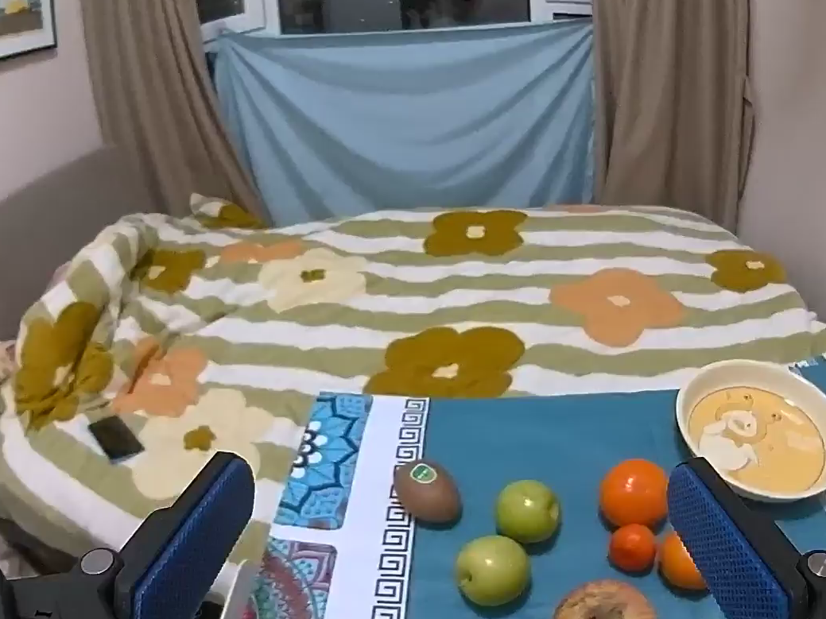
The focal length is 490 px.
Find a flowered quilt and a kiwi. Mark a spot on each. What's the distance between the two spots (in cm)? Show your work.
Flowered quilt: at (207, 328), depth: about 101.6 cm
Kiwi: at (428, 493), depth: about 38.6 cm
Difference across the image: about 56.8 cm
Depth difference = 101.6 - 38.6 = 63.0 cm
Distance = sqrt(difference across the image^2 + depth difference^2) = sqrt(56.8^2 + 63.0^2) = 84.8 cm
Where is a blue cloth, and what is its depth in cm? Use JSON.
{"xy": [481, 116], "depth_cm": 157.0}
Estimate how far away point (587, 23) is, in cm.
139.0
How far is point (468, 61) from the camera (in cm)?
147.1
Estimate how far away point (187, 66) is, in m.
1.282
